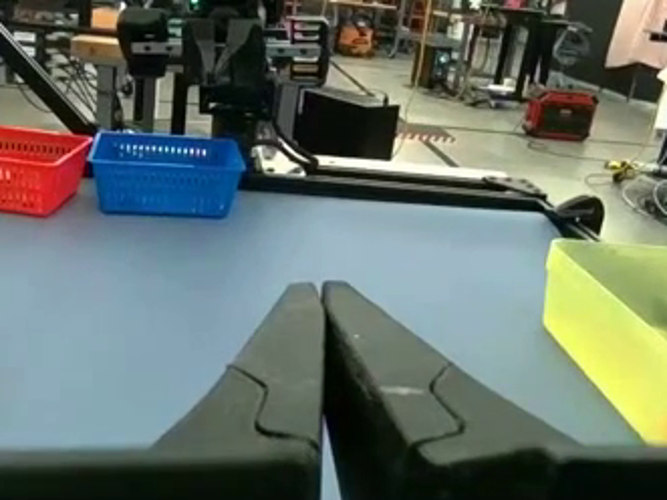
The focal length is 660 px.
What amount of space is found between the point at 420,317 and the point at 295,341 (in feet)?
1.431

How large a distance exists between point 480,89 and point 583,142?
2.672ft

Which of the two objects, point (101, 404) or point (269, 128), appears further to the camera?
point (269, 128)

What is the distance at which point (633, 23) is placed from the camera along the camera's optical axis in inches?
182.44

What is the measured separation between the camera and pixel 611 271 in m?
0.557

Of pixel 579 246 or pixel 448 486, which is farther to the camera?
pixel 579 246

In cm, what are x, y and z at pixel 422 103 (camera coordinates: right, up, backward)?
(63.5, 107.6, -486.1)

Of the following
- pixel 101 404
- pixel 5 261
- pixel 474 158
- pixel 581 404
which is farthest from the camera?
pixel 474 158

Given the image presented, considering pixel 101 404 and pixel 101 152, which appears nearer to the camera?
pixel 101 404

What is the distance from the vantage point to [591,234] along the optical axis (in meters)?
0.737

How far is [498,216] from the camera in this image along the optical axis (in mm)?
775

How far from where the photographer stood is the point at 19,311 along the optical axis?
16.57 inches

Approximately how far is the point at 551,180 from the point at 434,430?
3.937 metres

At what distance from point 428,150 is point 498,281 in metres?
3.468

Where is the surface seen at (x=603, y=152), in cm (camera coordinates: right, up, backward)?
(180.2, 66.9, -463.4)

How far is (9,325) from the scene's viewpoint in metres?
0.403

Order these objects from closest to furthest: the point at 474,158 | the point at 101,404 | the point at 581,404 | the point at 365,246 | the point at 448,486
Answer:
the point at 448,486
the point at 101,404
the point at 581,404
the point at 365,246
the point at 474,158

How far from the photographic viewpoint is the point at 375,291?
1.770 feet

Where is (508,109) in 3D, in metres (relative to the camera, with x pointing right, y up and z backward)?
(1.317, 1.075, -5.134)

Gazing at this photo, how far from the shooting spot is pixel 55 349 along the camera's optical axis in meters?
0.388

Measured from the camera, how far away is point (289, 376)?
73 mm

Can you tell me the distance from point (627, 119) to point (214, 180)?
507.1 cm

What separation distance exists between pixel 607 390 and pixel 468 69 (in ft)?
15.776
